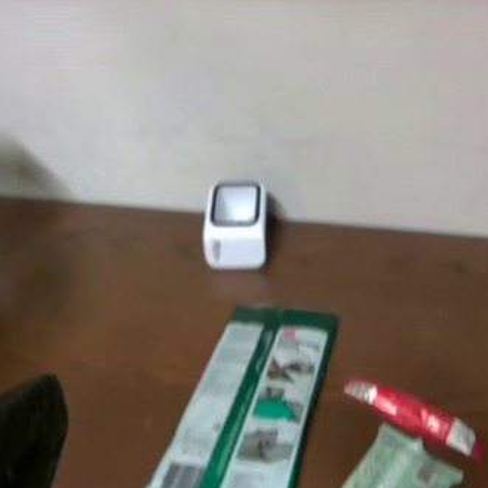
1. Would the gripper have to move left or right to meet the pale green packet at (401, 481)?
right
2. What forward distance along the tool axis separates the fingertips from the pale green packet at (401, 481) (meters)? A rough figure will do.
About 0.23 m along the axis.
